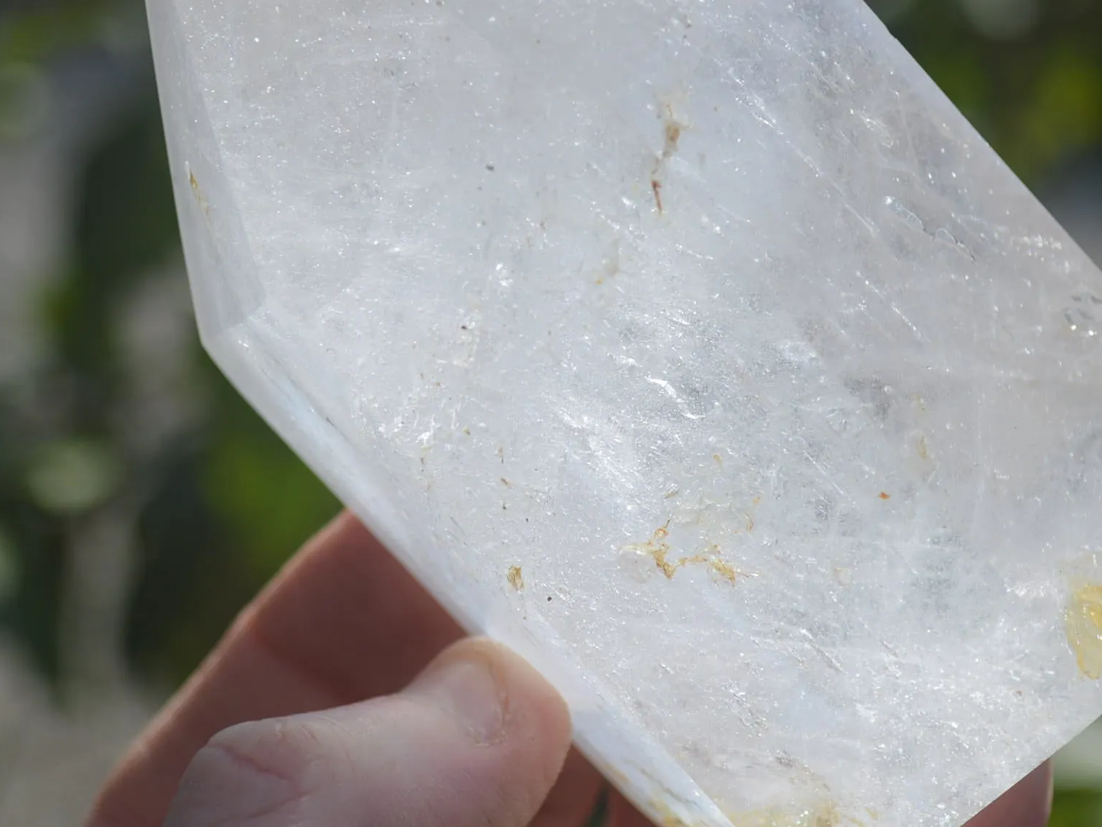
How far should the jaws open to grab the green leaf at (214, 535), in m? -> 0.029 meters wide.
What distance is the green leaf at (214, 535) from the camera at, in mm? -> Approximately 534 millimeters.
